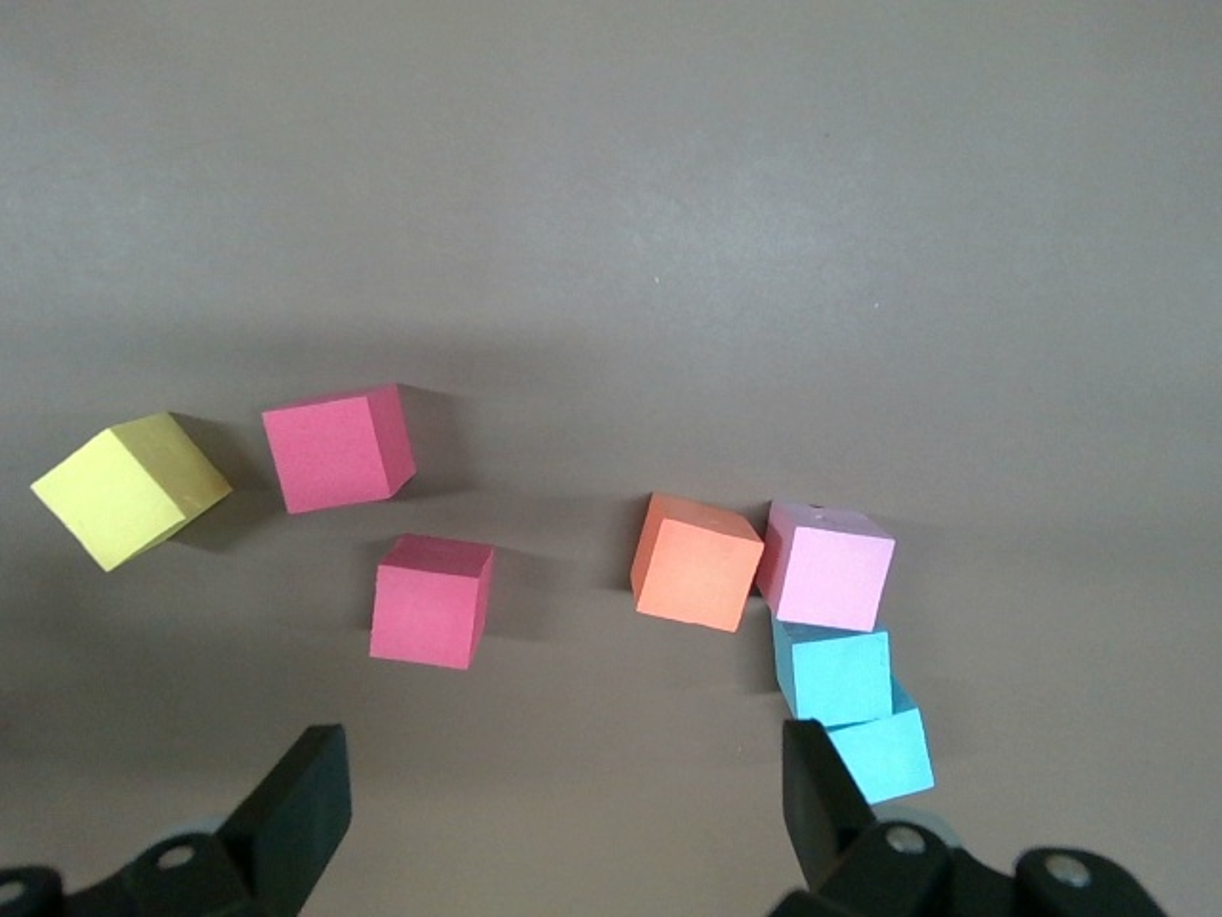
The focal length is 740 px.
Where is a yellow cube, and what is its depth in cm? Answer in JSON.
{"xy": [138, 482], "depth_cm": 41.2}
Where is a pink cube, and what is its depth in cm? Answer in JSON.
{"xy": [340, 447], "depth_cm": 40.9}
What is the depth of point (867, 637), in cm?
43.9
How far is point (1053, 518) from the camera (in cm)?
48.7
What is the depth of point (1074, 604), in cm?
50.1
